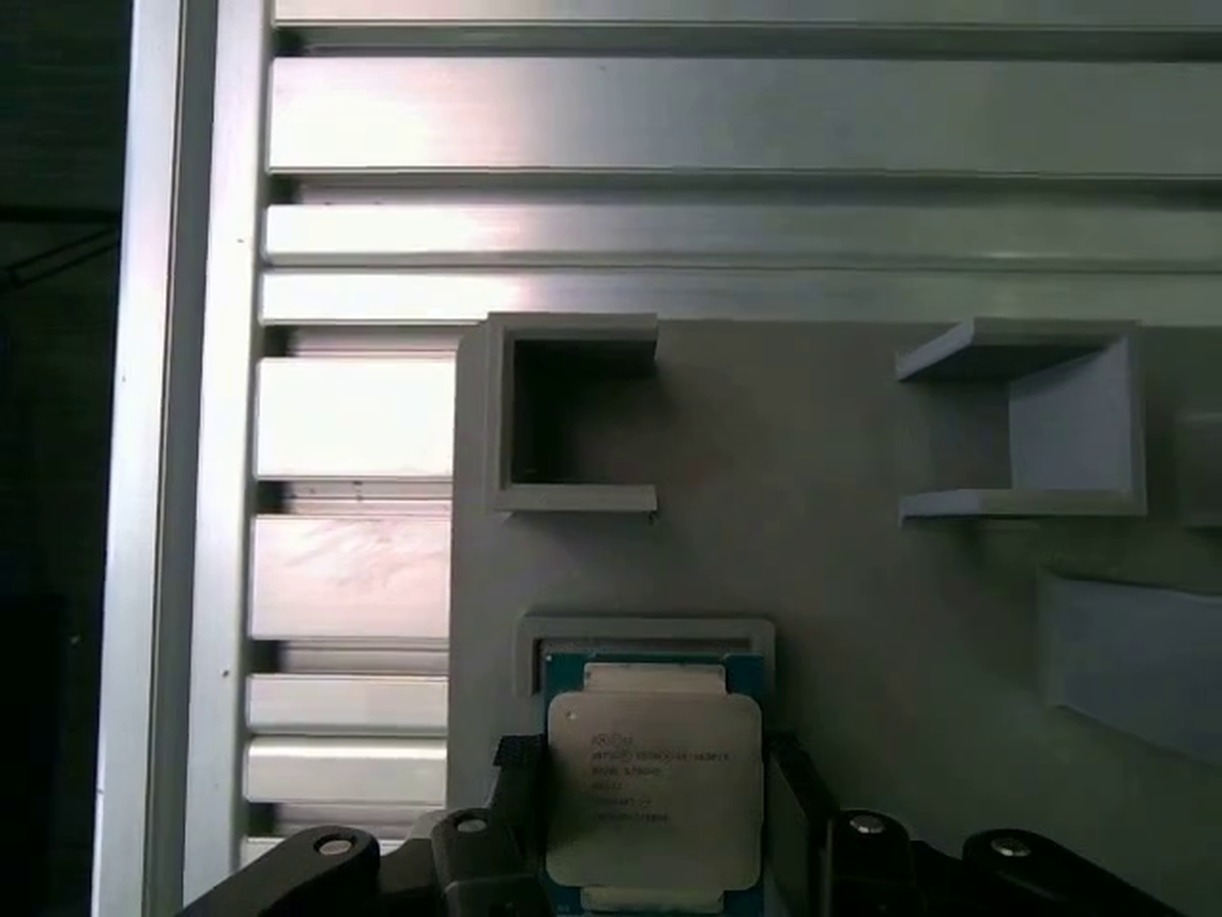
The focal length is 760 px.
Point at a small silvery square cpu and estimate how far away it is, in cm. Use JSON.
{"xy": [653, 788], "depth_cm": 14.8}
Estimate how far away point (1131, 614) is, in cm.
15.1
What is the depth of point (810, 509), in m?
0.182
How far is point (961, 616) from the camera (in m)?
0.180
